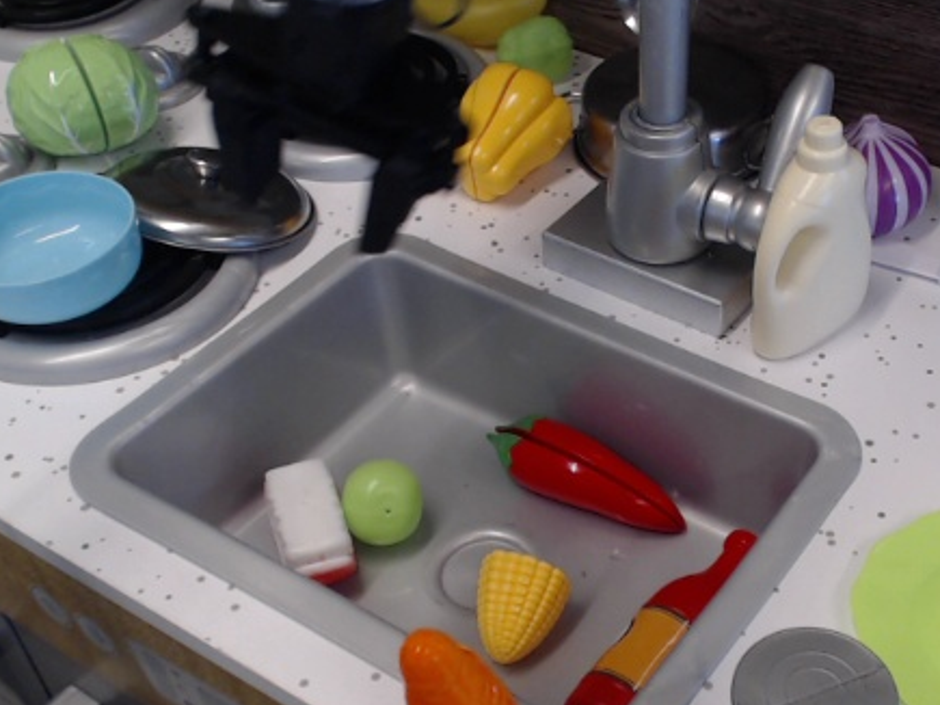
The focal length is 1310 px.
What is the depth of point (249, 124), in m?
0.47
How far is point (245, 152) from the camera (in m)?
0.47
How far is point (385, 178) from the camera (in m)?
0.46
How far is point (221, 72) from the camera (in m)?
0.45
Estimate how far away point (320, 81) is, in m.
0.44
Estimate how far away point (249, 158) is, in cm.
48.1
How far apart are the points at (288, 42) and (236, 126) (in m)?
0.04
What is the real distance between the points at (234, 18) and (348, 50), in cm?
5.2
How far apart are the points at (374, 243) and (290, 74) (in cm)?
7.1
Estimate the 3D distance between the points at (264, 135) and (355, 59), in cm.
7.8
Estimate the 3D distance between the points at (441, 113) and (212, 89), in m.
0.08
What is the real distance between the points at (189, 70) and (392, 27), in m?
0.08
